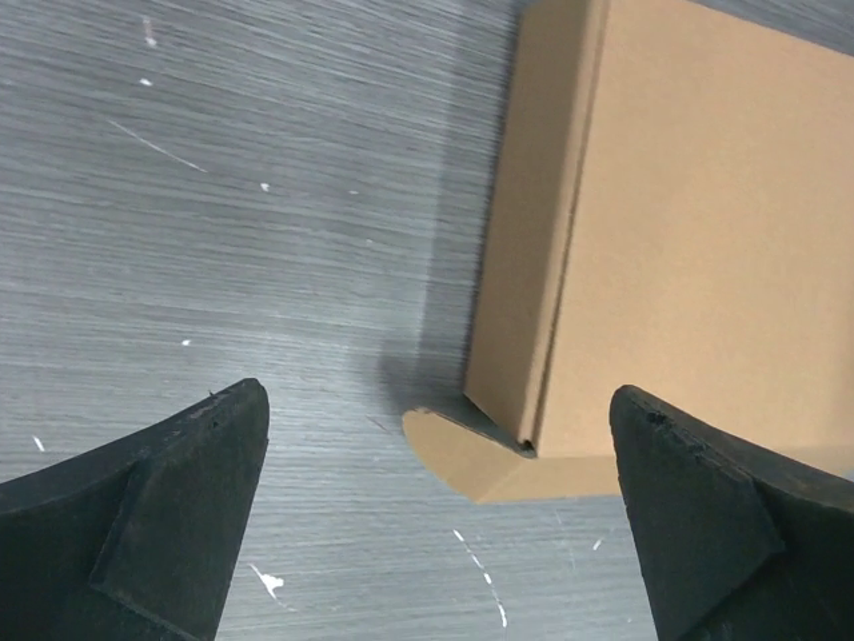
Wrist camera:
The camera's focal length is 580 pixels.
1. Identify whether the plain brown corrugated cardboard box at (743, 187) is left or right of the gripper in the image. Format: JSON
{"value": "right"}
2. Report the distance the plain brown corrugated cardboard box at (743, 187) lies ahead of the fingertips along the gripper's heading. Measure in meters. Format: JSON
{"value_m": 0.120}
